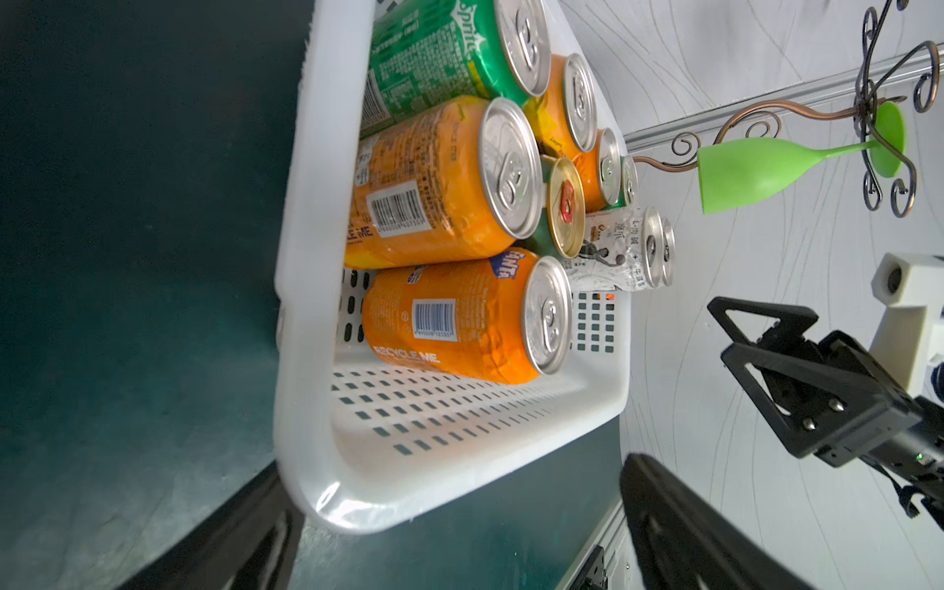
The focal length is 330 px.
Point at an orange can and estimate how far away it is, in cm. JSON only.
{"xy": [449, 322], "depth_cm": 15.6}
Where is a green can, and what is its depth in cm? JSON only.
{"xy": [434, 45], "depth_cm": 14.1}
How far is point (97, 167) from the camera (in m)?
0.126
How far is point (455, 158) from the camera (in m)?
0.120
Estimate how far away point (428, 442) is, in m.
0.135
